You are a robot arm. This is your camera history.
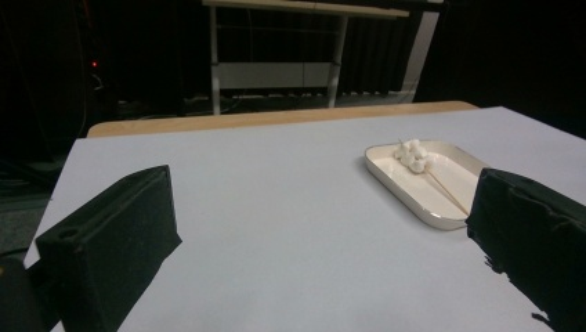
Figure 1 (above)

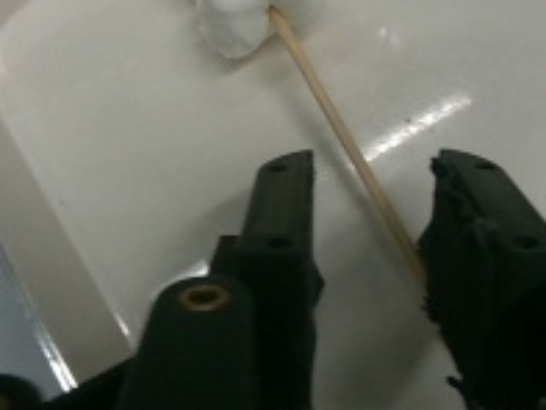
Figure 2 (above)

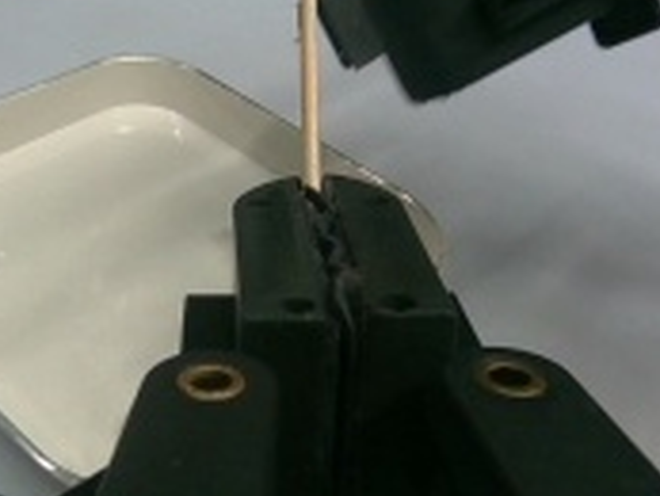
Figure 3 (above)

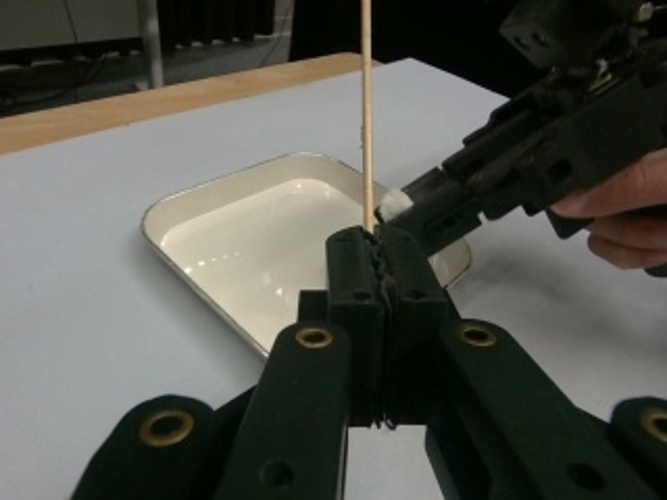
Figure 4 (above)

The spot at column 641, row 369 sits 0.245 m from the camera.
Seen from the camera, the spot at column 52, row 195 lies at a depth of 0.281 m.
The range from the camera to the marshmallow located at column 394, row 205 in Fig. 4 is 0.215 m.
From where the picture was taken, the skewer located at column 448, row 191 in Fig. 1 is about 0.350 m away.
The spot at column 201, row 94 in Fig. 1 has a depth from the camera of 1.999 m.
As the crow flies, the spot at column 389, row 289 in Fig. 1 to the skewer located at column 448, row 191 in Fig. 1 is 0.172 m.
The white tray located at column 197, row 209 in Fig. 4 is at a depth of 0.279 m.
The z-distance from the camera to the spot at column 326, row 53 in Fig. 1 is 2.110 m.
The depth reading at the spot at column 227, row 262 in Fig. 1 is 0.240 m.
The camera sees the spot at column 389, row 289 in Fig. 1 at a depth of 0.232 m.
